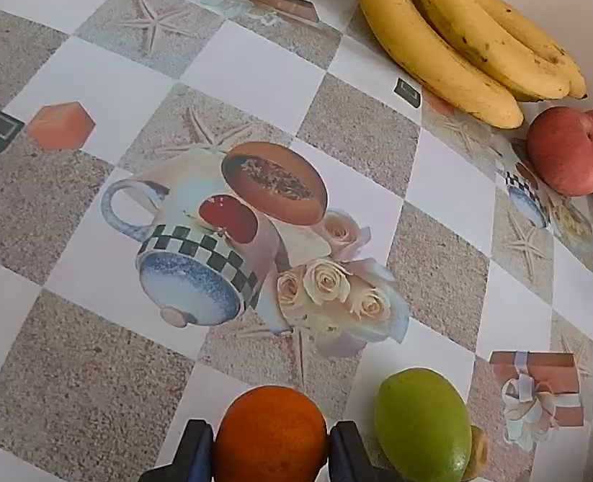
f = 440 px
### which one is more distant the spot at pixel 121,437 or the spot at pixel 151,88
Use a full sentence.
For the spot at pixel 121,437 versus the spot at pixel 151,88, the deeper object is the spot at pixel 151,88.

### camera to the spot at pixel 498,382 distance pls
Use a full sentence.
From where the picture was taken, the spot at pixel 498,382 is about 216 mm away.

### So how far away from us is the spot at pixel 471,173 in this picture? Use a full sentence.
Along the camera's viewing axis, the spot at pixel 471,173 is 273 mm out.

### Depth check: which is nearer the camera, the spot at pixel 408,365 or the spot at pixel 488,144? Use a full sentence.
In the depth comparison of the spot at pixel 408,365 and the spot at pixel 488,144, the closer one is the spot at pixel 408,365.

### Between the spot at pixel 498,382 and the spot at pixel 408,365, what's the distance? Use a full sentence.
The vector from the spot at pixel 498,382 to the spot at pixel 408,365 has a length of 64 mm.

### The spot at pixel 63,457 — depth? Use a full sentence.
The depth of the spot at pixel 63,457 is 125 mm.

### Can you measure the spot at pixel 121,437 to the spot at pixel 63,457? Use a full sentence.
The segment joining the spot at pixel 121,437 and the spot at pixel 63,457 has a length of 23 mm.

